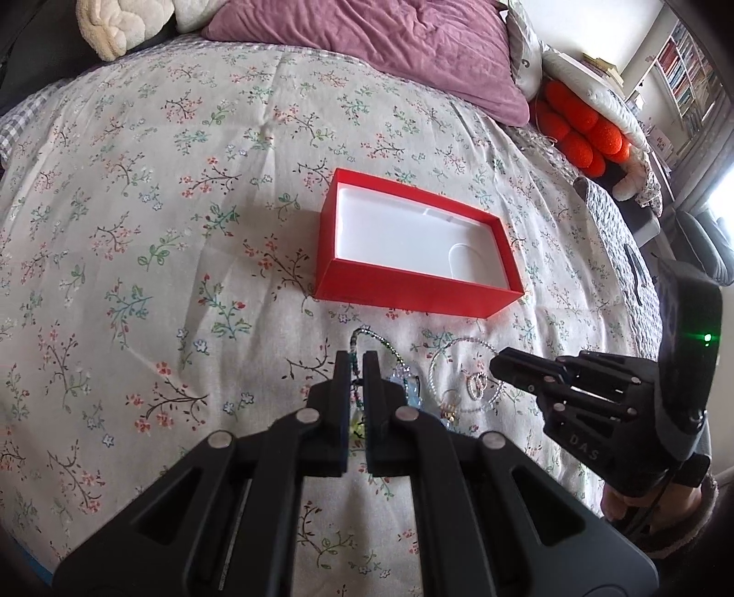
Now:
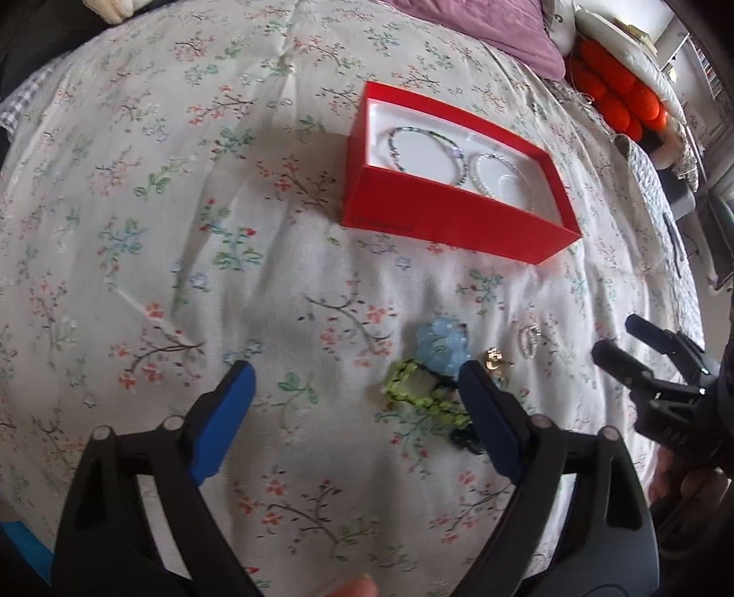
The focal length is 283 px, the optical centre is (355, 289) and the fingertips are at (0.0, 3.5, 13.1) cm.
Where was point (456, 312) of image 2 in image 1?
[410, 366]
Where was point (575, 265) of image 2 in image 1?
[524, 314]
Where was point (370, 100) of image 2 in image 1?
[340, 185]
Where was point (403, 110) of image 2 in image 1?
[368, 192]
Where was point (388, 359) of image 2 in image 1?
[354, 406]
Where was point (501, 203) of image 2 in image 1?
[446, 280]
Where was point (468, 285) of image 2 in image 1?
[421, 343]
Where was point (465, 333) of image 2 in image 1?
[418, 384]
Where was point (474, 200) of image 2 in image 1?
[423, 279]
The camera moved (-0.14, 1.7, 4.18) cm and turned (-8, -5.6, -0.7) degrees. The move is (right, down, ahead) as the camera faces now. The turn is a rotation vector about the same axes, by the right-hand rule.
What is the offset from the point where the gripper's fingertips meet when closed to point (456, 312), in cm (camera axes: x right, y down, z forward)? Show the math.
In image 1: (410, 366)
Lens distortion: too large to triangulate
Estimated depth ≈ 17.5 cm
Right of the camera ≈ 6.6 cm
Down from the camera ≈ 1.5 cm
Offset = (right, down, depth) - fingertips = (6.6, 1.5, 17.5) - (0.0, 3.5, 13.1) = (6.6, -2.0, 4.4) cm
Is that point where the fingertips would close? no
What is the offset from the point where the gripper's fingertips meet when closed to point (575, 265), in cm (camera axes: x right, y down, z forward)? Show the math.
In image 1: (524, 314)
Lens distortion: too large to triangulate
Estimated depth ≈ 22.4 cm
Right of the camera ≈ 22.5 cm
Down from the camera ≈ -2.4 cm
Offset = (right, down, depth) - fingertips = (22.5, -2.4, 22.4) - (0.0, 3.5, 13.1) = (22.5, -5.9, 9.3) cm
Is that point where the fingertips would close? no
